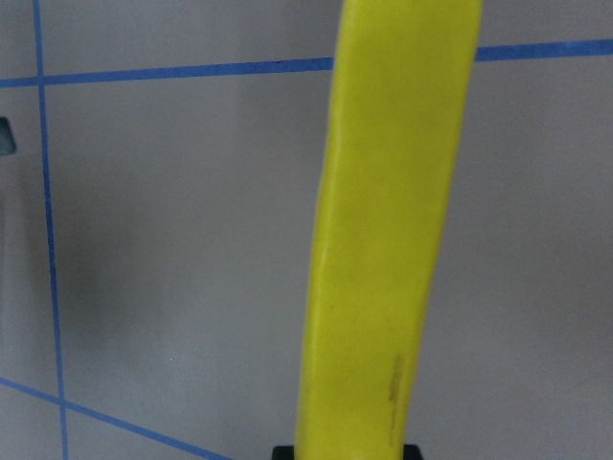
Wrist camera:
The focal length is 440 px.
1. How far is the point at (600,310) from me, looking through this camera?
Approx. 31.0 cm
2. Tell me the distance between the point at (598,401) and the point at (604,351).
Approx. 3.8 cm
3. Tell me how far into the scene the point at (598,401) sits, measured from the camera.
Approx. 31.8 cm
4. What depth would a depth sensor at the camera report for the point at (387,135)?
Approx. 10.8 cm
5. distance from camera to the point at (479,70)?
Approx. 32.1 cm
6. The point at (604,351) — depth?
Approx. 31.2 cm
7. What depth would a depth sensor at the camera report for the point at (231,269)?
Approx. 43.3 cm
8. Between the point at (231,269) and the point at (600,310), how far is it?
Approx. 30.7 cm
